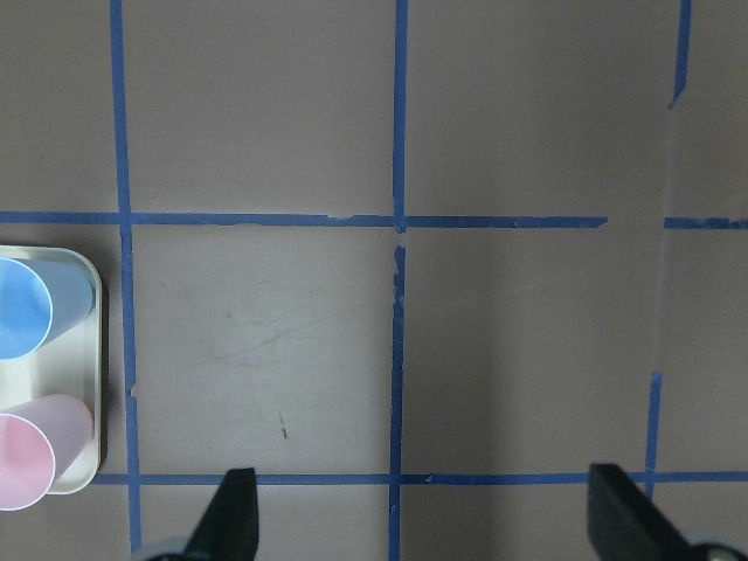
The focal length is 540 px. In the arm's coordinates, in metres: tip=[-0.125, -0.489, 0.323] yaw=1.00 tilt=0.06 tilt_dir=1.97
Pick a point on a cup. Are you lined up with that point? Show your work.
Cup: at (44, 431)
Spot straight below the gripper: (382, 322)
Error right in the image ~ -0.260 m
Error up in the image ~ -0.067 m
Image right, in the arm's axes = (cos(yaw), sin(yaw)) = (cos(1.00), sin(1.00)) = (0.540, 0.841)
Image up, in the arm's axes = (-sin(yaw), cos(yaw)) = (-0.841, 0.540)
Move = error right * image right + error up * image up = -0.260 * (0.540, 0.841) + (-0.067) * (-0.841, 0.540) = (-0.084, -0.255) m
Target = tip + move = (-0.125, -0.489) + (-0.084, -0.255) = (-0.209, -0.744) m
Length of the move = sqrt((-0.084)**2 + (-0.255)**2) = 0.268 m
Lined up (within 0.02 m)? 0.268 >= 0.02, so no
